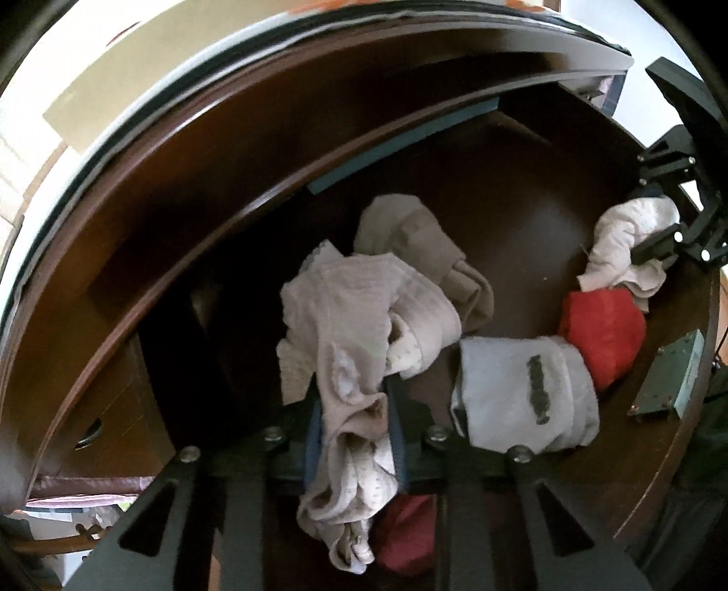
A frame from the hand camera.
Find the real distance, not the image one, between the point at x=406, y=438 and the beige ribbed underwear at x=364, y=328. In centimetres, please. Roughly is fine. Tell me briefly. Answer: Estimated: 4 cm.
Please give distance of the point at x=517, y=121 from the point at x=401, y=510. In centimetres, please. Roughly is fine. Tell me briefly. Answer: It's about 33 cm.
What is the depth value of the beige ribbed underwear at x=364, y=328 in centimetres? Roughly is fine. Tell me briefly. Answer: 10 cm from the camera.
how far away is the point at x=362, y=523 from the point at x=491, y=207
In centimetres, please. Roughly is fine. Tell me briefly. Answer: I get 21 cm.
